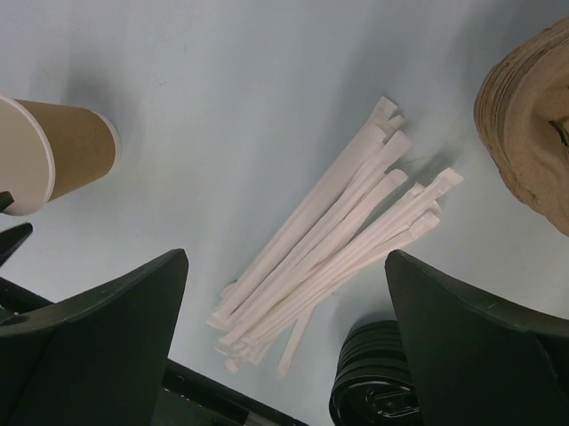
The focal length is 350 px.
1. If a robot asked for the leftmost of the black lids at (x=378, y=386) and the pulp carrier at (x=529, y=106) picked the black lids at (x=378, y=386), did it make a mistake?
no
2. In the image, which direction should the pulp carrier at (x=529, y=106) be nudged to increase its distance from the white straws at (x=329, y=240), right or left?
right
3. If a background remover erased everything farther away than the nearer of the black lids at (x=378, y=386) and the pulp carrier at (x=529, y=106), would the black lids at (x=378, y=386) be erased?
yes
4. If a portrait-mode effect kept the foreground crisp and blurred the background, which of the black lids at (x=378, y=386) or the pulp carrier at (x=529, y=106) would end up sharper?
the pulp carrier
